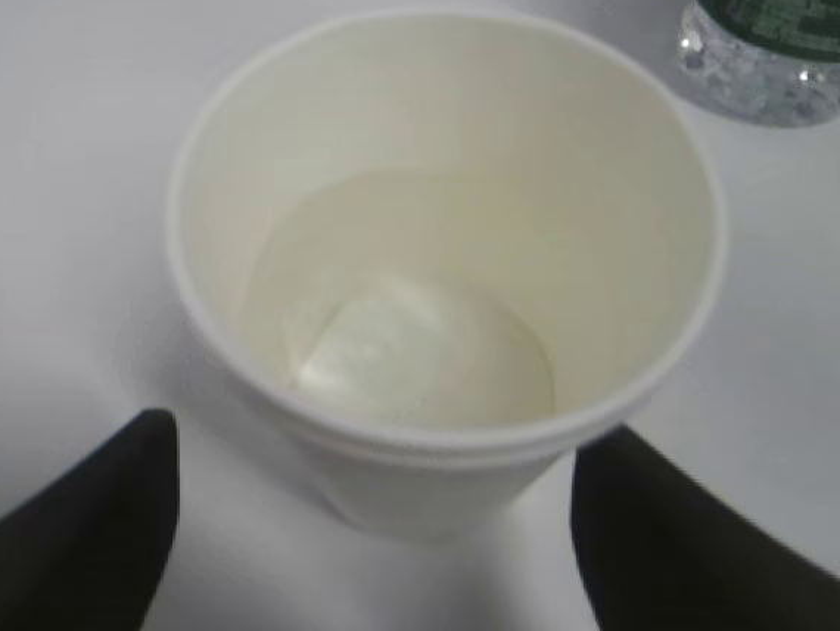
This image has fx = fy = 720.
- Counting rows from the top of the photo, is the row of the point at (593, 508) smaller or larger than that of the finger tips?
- larger
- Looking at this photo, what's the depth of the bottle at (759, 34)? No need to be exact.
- 0.21 m
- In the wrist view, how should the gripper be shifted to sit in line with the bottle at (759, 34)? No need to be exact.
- right 0.11 m, up 0.06 m
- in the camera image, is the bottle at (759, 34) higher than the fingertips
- yes
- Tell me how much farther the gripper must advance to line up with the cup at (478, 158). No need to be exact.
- 0.04 m
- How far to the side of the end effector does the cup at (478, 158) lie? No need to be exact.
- right 0.02 m
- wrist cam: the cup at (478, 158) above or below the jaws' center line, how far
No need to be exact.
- up 0.04 m
